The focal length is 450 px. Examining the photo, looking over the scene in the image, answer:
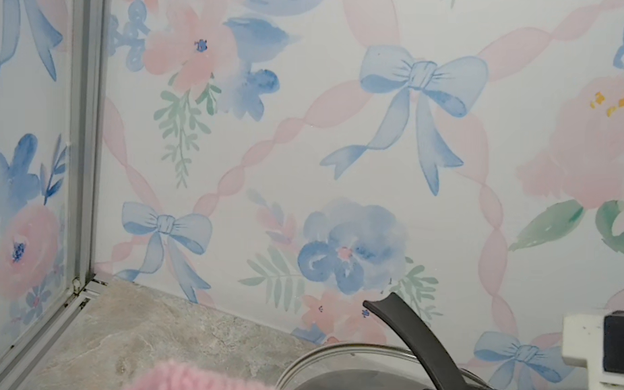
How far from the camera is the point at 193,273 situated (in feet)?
2.25

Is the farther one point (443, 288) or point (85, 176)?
point (443, 288)

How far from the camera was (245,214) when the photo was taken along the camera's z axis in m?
0.66

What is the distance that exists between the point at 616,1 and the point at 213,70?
0.44 m

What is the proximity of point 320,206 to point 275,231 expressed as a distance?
7.2 cm

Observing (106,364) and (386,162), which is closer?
(106,364)

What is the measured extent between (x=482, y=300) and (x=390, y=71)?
331 mm

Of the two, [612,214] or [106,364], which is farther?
[612,214]

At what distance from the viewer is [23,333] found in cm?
55.6

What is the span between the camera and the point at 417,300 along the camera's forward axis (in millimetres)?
693

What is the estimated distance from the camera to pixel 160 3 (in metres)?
0.58

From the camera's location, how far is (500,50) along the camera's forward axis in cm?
59.6

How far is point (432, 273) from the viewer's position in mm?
680

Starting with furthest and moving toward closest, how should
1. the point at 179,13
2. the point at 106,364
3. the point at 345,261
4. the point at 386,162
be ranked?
the point at 345,261
the point at 386,162
the point at 179,13
the point at 106,364

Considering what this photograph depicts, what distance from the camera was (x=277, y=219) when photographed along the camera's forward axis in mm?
659

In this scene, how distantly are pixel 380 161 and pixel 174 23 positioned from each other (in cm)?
30.7

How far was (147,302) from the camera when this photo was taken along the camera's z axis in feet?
2.08

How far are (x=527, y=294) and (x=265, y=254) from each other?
372 millimetres

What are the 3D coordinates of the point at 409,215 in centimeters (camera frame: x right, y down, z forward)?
(12.7, 3.1, 65.5)

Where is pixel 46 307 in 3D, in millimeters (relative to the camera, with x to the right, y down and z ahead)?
(-402, 156, 614)

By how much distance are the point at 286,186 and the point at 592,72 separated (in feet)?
1.19

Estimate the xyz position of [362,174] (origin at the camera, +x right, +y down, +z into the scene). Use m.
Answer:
(0.062, -0.021, 0.639)

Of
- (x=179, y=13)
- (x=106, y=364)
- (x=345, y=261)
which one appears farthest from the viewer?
(x=345, y=261)
